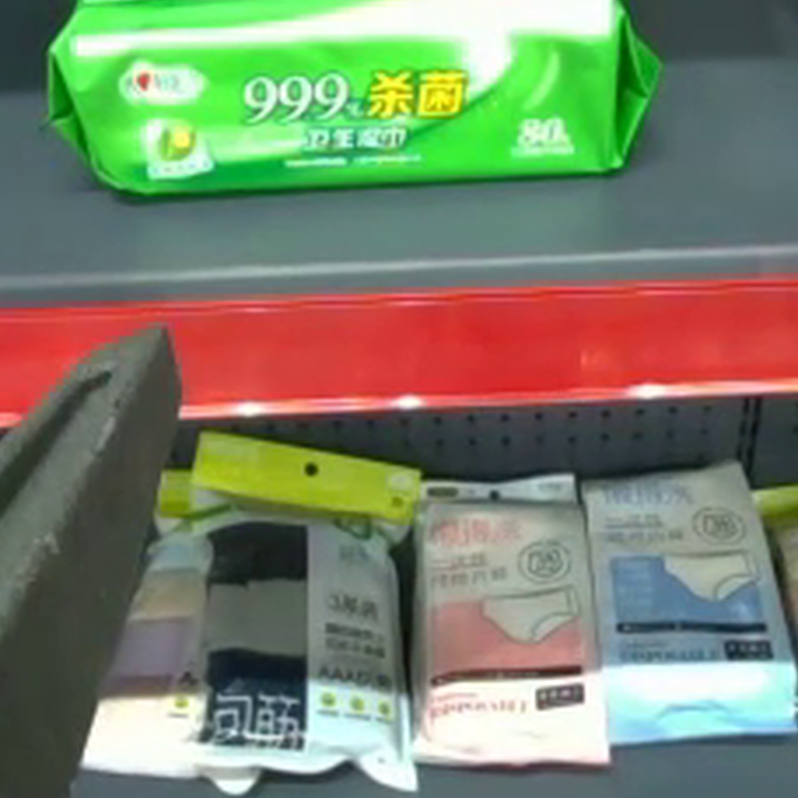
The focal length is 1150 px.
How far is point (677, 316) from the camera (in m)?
0.370
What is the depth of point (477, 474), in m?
0.829
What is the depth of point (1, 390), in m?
0.376
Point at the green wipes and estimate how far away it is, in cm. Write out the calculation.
Pixel: (341, 47)
Edges: (45, 53), (633, 28)
Apparent size = sqrt((633 - 45)^2 + (53 - 28)^2) = 589 px
Real size: about 18.9 cm
Depth = focal length * real size / apparent size = 1150 * 18.9 / 589 = 36.9 cm
